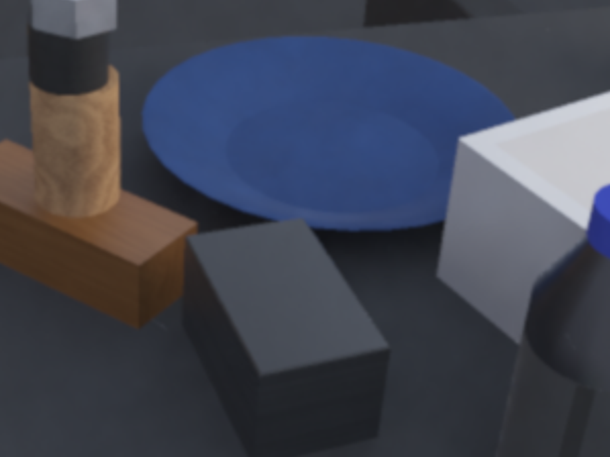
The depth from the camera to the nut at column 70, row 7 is 51 cm.
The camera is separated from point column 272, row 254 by 53 cm.
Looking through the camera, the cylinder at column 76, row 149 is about 54 cm away.
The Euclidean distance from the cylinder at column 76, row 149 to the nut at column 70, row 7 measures 6 cm.
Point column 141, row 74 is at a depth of 74 cm.
